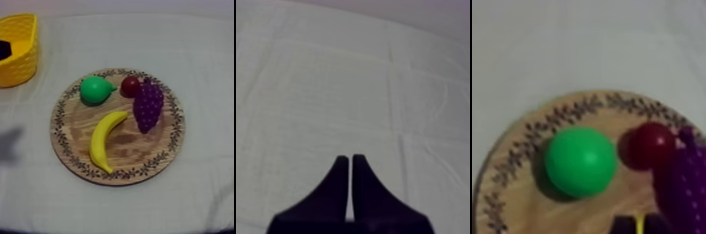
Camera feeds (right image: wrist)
> The pear at (580, 162) is how far from the camera? Report lengths in millimeters. No need to be exact.
approximately 410 mm
> Next: the spot at pixel (652, 121) or the spot at pixel (583, 182), which is closer to the camera?
the spot at pixel (583, 182)
> From this vantage point, how far off is the spot at pixel (579, 174)? Report lengths in millimeters. No need to be exact.
approximately 411 mm
> Checking: how far is the spot at pixel (683, 65) from my camera right now? Report lengths in millimeters. No need to be exact.
approximately 617 mm
> Tell me how far it is between the spot at pixel (652, 121) and the spot at pixel (683, 65). Report lengths in millimeters. No need to be exact.
approximately 137 mm
> Find the depth of the spot at pixel (483, 1). Report lengths in millimeters. No need to be exact.
approximately 532 mm
